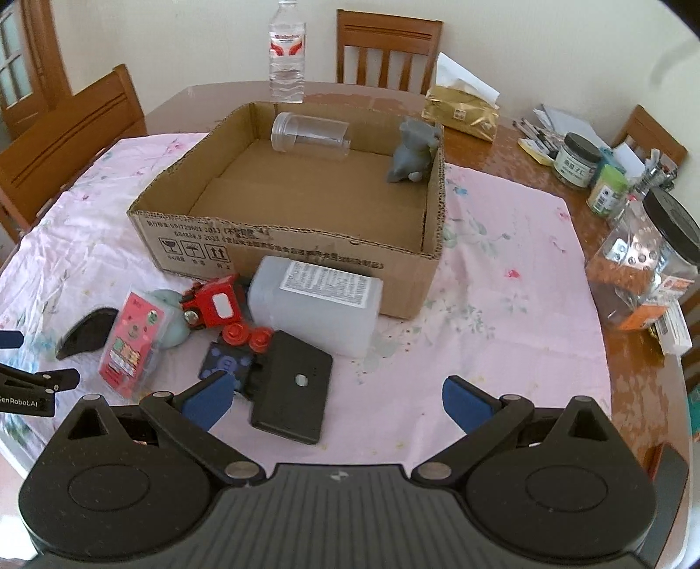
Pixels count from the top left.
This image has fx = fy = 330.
depth of pixel (x=167, y=107) relative to pixel (x=446, y=535), how much more
Options: 51.1 cm | 106.0 cm | 11.9 cm | 24.7 cm
51.1 cm
If I drew a straight line from pixel (x=138, y=428) to pixel (x=117, y=206), how long would it be?
Options: 116.9 cm | 38.7 cm | 67.3 cm
38.7 cm
What is the depth value of pixel (x=117, y=206)?
Options: 34.0 cm | 67.5 cm | 47.9 cm
34.0 cm
distance pixel (x=446, y=535) and pixel (x=338, y=82)
Options: 67.1 cm | 537.5 cm | 268.6 cm | 134.2 cm
134.2 cm
Report the depth value at pixel (x=338, y=82).
Options: 105.5 cm | 26.3 cm | 211.3 cm | 52.7 cm
105.5 cm
how about pixel (x=105, y=97), is it farther than 20 cm from the camera
Options: No | Yes
Yes
